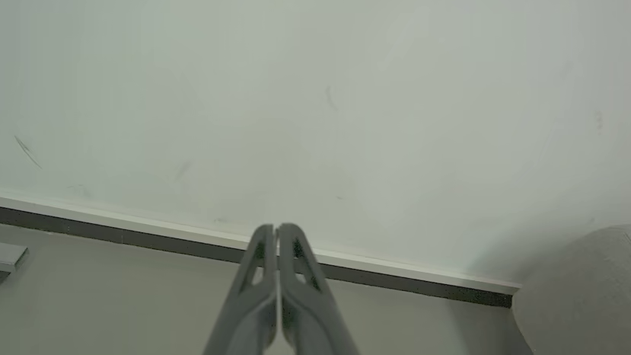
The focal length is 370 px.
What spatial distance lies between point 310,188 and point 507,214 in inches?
14.49

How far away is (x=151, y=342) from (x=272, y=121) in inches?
15.46

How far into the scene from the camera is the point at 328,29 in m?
0.521

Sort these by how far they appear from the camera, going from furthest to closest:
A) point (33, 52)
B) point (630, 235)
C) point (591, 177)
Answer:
1. point (591, 177)
2. point (630, 235)
3. point (33, 52)

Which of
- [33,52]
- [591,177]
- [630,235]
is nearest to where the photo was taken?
[33,52]

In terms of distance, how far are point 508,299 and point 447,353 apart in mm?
234

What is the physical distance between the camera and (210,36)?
0.509 m

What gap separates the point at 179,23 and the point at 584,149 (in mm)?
664

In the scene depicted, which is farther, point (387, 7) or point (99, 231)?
point (99, 231)

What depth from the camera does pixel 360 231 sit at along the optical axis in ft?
2.339

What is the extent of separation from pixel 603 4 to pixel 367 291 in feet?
1.920

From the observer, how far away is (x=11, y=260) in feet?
1.593

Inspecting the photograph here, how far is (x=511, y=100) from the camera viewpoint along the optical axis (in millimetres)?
599

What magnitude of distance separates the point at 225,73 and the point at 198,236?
30.8cm

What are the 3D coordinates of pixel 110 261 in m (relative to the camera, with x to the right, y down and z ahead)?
(-0.375, 0.154, 0.630)

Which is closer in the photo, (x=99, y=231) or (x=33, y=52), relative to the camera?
(x=33, y=52)

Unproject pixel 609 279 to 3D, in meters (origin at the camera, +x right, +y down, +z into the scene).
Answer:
(0.407, 0.142, 0.543)

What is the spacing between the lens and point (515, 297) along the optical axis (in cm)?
69.4

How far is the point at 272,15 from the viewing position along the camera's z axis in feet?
1.654

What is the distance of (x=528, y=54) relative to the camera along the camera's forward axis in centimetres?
56.6

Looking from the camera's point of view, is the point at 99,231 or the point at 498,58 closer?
the point at 498,58

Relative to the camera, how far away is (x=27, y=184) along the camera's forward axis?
1.948 feet

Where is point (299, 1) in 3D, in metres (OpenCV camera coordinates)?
(-0.022, -0.229, 0.500)
